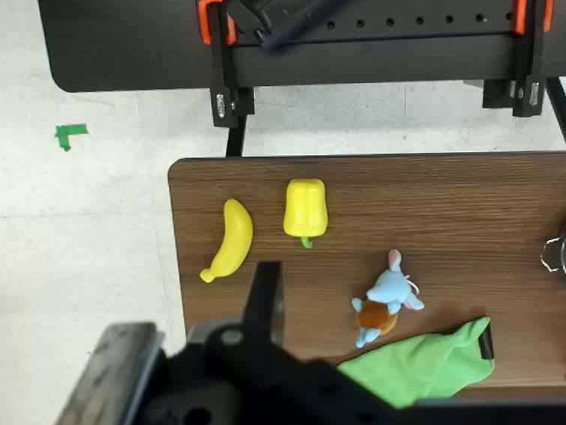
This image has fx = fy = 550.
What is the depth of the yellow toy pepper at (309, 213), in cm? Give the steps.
Actual size ~ 4.3 cm
Edges: (285, 213), (327, 213)
Size in pixels = 327 - 285 = 42 px
Distance from the camera = focal length * actual size / size in pixels = 550 * 4.3 / 42 = 56.3 cm
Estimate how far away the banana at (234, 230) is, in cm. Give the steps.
Actual size ~ 8.4 cm
Edges: (219, 276), (243, 206)
Size in pixels = sqrt((243 - 219)**2 + (276 - 206)**2) = 74 px
Distance from the camera = focal length * actual size / size in pixels = 550 * 8.4 / 74 = 62.4 cm
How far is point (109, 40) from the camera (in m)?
0.512
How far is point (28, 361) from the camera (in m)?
1.529
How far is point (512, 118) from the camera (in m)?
1.304
